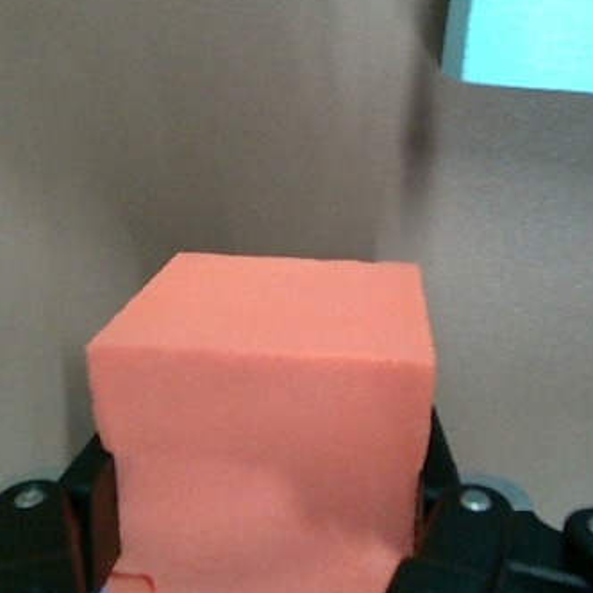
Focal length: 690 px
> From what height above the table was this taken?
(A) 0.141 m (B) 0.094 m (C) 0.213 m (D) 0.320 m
(C)
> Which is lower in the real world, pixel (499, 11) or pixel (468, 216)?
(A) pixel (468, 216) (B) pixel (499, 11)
(A)
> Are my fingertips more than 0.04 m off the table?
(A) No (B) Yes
(B)
